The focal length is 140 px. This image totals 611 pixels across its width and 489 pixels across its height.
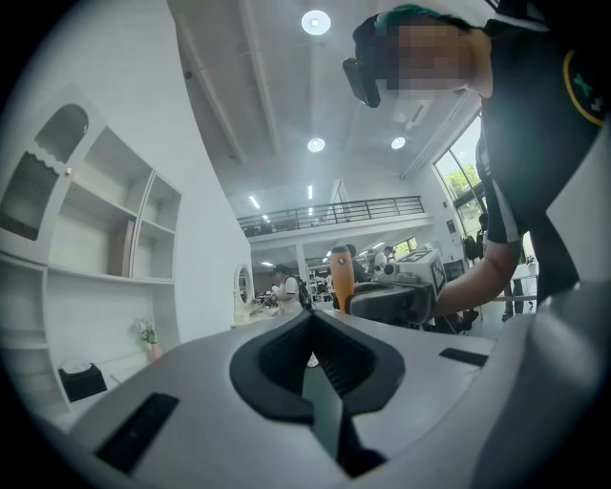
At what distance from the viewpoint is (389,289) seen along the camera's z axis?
18.5 cm

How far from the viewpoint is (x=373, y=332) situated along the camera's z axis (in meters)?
0.064

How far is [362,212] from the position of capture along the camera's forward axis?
510.2 cm

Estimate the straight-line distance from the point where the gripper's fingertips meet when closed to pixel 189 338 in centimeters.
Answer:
150.8

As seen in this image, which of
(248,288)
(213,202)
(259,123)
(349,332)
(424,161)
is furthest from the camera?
(424,161)

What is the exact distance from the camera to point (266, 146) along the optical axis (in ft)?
14.602

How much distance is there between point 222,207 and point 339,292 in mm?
2526

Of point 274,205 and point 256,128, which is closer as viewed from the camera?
point 256,128

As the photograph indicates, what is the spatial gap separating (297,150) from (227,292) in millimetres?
4957

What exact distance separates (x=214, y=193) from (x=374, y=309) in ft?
7.969

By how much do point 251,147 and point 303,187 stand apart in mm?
2406

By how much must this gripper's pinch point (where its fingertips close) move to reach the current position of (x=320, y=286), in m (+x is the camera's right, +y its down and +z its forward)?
(0.491, 1.610, 5.076)

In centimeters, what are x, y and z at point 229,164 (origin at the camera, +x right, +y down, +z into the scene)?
(-285.2, -283.5, 457.7)

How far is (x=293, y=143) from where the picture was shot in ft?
14.695

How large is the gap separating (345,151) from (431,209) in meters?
4.044

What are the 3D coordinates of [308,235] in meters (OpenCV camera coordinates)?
(0.068, -0.202, 4.860)

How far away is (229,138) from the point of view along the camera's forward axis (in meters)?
3.961

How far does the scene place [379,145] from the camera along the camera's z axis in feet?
15.102

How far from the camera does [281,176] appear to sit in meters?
5.092

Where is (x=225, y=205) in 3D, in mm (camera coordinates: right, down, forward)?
(-1416, -622, 2283)

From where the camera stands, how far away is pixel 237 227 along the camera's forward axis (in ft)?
8.857

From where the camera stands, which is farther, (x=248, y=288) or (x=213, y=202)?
(x=248, y=288)

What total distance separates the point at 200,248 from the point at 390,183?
659.5 cm

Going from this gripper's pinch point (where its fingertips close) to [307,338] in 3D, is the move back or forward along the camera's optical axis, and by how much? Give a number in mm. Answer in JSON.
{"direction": "back", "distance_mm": 20}

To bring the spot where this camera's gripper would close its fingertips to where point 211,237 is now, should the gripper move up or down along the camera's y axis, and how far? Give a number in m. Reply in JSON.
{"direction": "up", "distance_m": 0.106}

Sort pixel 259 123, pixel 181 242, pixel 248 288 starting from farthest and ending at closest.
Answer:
pixel 259 123, pixel 248 288, pixel 181 242

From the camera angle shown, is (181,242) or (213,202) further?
(213,202)
